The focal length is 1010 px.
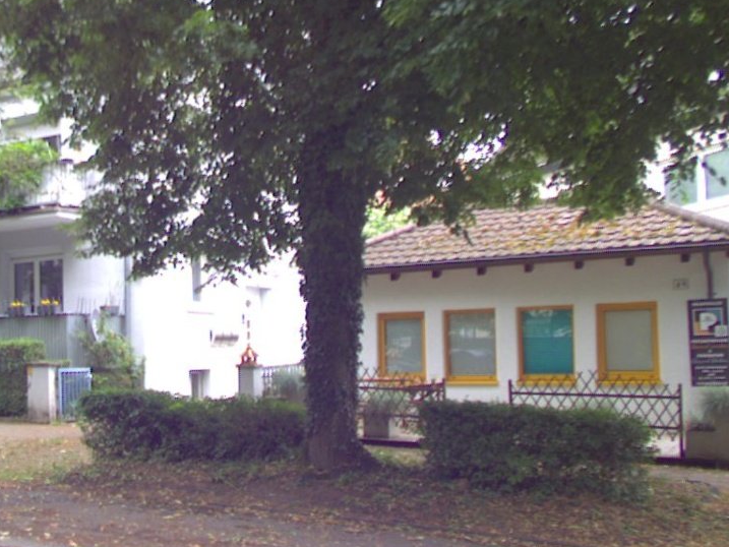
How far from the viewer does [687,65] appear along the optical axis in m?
10.8

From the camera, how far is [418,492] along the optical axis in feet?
30.5

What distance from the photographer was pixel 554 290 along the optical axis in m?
16.8

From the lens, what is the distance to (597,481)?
905cm

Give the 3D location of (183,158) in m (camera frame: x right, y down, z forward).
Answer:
(-2.21, -1.38, 12.38)

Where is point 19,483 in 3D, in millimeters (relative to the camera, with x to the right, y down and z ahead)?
(-3704, 2222, 10497)

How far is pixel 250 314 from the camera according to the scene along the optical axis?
24.1m

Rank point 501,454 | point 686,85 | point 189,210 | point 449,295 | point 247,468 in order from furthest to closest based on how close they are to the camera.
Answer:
point 449,295, point 189,210, point 686,85, point 247,468, point 501,454

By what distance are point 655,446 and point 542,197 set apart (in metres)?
5.56

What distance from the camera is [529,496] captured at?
9.15 metres

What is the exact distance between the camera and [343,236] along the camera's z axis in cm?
987

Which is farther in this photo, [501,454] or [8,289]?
[8,289]

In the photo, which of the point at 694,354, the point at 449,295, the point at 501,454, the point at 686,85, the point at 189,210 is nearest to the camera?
the point at 501,454

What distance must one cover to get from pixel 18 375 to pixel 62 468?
600 cm

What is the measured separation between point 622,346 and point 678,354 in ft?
2.57

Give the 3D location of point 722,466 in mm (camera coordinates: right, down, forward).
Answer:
(4064, 2223, 13259)

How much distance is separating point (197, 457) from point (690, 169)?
5.39 metres

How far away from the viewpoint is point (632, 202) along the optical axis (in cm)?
1172

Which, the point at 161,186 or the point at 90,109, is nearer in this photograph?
the point at 90,109

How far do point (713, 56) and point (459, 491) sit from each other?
14.3 feet

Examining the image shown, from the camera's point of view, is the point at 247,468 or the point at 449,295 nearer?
the point at 247,468

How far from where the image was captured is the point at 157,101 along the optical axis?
34.7ft

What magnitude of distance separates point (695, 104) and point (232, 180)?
4.62m
